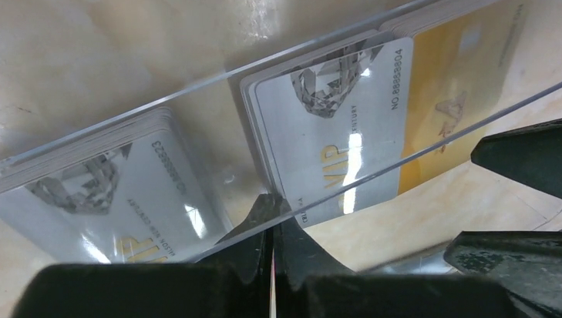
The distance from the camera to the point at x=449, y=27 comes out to 11.6 centimetres.
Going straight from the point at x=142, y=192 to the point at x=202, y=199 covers 2.2 centimetres.
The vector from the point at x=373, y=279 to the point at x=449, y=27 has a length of 11.3 centimetres.
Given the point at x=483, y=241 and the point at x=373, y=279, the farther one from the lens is the point at x=483, y=241.
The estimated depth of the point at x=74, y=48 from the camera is 8.9 centimetres.
